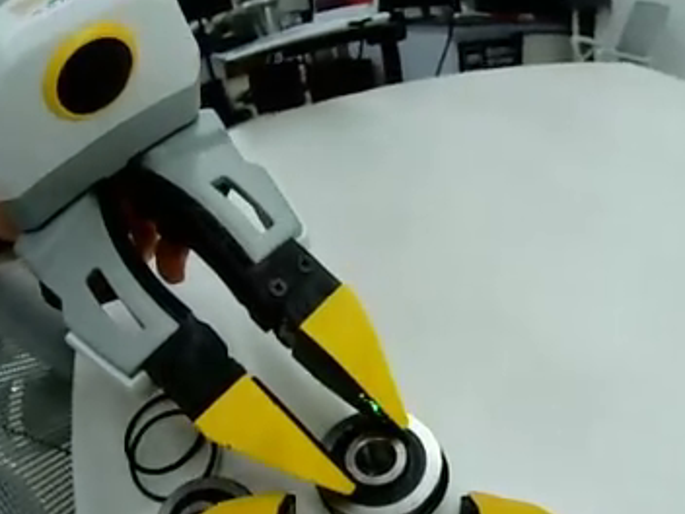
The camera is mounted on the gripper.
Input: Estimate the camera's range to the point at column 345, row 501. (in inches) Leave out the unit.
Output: 4.2
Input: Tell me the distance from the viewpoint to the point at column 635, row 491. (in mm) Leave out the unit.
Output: 99
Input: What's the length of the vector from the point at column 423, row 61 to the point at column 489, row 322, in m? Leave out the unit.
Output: 2.093
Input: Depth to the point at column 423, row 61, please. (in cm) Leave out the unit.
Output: 195.3
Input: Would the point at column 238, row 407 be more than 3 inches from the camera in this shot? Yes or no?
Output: Yes
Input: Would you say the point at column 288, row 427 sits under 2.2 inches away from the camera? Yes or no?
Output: No
